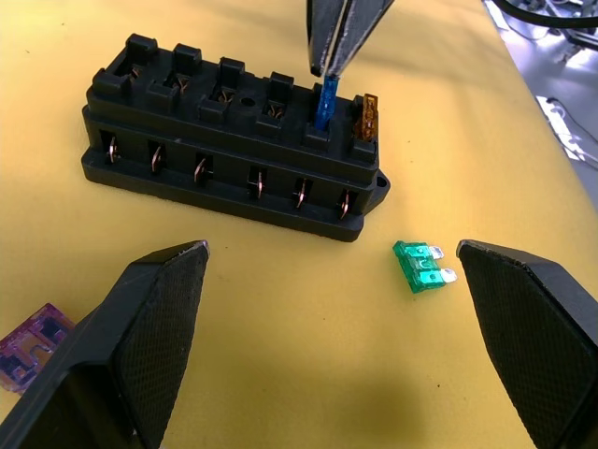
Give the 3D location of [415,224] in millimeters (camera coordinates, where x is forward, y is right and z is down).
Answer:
(137, 43, 2)

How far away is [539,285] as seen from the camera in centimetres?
7.0

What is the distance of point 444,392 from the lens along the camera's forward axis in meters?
0.099

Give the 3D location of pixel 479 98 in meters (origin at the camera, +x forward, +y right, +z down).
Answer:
(0.205, 0.101, -0.068)

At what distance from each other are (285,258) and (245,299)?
20 millimetres

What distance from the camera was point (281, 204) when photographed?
0.407 feet

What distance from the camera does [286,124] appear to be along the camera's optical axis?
12.0 cm

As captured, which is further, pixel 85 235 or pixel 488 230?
pixel 488 230

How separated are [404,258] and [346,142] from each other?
0.142ft

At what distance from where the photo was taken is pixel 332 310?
108 millimetres

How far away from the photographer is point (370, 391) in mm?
96

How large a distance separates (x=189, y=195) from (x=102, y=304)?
62mm

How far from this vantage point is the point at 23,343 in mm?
86

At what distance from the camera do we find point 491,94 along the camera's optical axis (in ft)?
0.690

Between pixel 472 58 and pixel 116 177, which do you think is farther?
pixel 472 58

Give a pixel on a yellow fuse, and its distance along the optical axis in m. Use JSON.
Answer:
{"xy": [370, 117], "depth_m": 0.120}

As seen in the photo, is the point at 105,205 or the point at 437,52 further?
the point at 437,52

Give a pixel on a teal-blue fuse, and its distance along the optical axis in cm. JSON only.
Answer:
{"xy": [326, 99], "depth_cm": 11.4}

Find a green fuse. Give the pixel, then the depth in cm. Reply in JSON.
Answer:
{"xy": [425, 267], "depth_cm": 11.9}

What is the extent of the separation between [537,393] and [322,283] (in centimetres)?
6.0
